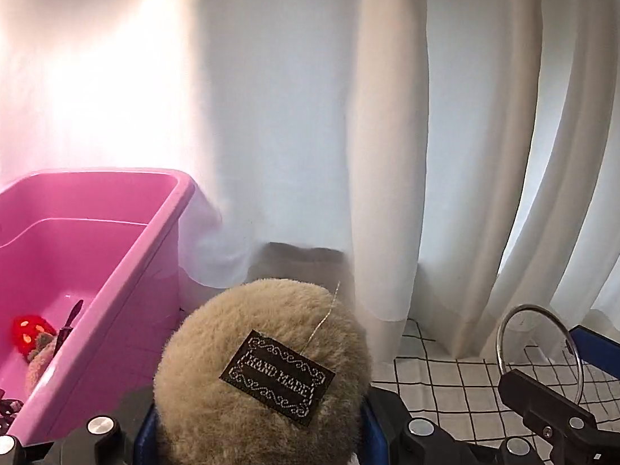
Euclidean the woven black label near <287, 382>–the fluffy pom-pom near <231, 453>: 2.3 cm
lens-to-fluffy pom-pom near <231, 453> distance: 7.7 cm
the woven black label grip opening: 1.6 cm
